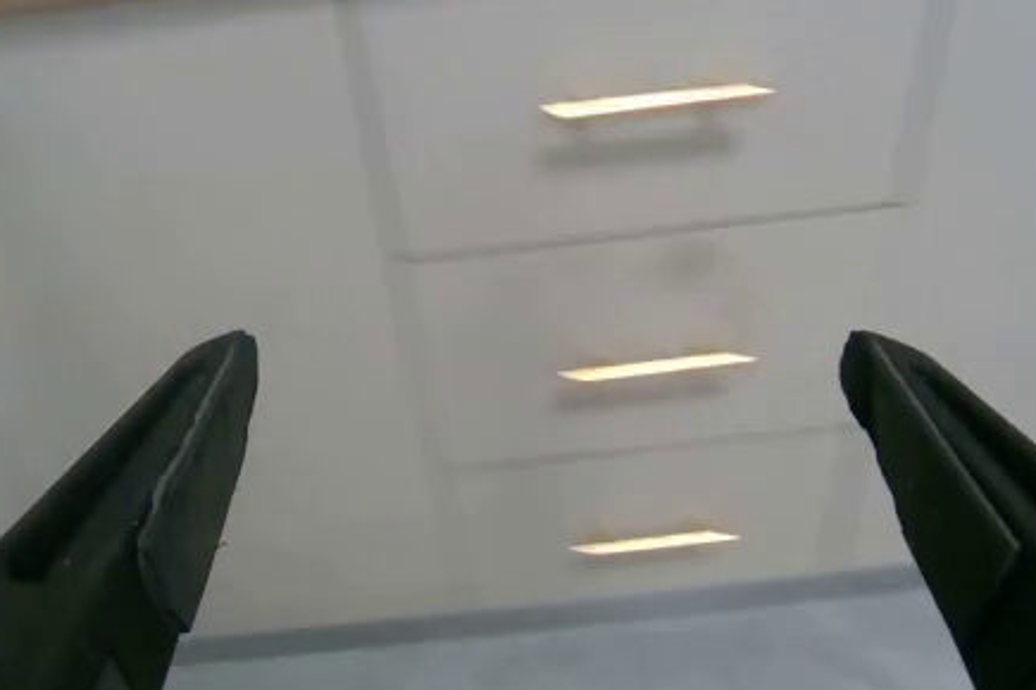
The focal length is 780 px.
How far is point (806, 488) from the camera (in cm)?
77.7
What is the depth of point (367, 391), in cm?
67.5
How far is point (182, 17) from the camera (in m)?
0.498
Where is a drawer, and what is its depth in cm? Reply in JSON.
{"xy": [518, 27], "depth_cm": 51.7}
